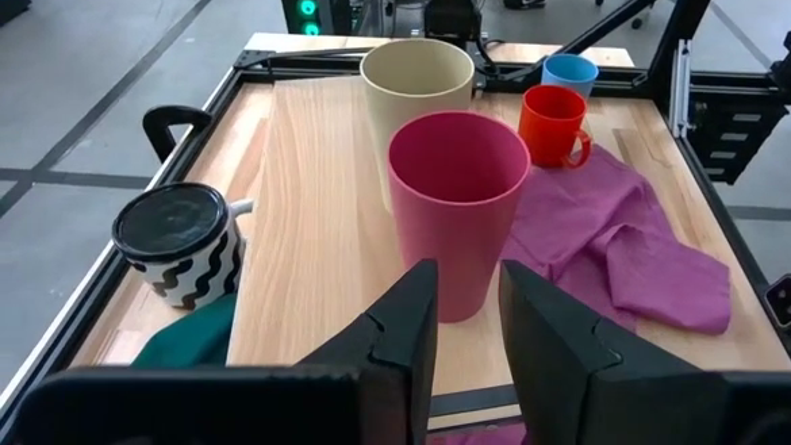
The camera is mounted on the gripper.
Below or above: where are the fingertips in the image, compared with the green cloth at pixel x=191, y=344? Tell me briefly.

In the image, the fingertips are above the green cloth at pixel x=191, y=344.

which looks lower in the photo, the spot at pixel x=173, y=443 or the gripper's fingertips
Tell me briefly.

In the photo, the spot at pixel x=173, y=443 appears lower than the gripper's fingertips.

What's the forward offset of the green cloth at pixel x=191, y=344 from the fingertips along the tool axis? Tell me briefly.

21.8 cm in the pointing direction.

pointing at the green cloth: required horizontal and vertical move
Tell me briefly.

About 22.4 cm to the left and 18.8 cm down.

